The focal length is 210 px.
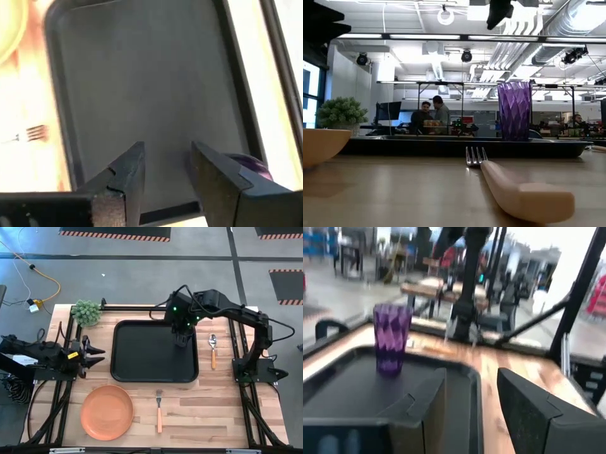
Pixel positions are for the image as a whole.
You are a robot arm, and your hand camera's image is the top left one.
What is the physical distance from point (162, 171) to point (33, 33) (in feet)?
1.205

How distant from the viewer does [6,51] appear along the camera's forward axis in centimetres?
39.2

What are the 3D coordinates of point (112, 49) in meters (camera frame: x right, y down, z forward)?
(-0.076, -0.126, 0.398)

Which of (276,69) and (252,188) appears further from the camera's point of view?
(276,69)

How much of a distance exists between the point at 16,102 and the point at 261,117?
1.560 feet

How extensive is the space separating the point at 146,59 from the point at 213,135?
0.643ft

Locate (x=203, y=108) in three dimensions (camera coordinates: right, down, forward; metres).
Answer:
(0.101, -0.010, 0.397)

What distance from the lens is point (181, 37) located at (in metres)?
0.406

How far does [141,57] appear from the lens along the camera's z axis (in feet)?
1.310

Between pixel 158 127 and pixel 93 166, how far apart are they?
14.1 centimetres

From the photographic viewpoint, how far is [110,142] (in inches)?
15.15

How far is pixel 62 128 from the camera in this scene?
1.201 ft

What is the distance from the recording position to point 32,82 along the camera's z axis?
390 millimetres

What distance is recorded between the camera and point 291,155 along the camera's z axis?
39.9 cm

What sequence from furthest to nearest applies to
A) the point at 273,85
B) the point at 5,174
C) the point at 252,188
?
the point at 273,85 > the point at 5,174 > the point at 252,188

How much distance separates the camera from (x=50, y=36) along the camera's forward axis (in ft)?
1.252

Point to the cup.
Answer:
[249,165]

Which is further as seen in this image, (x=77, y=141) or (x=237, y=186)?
(x=77, y=141)
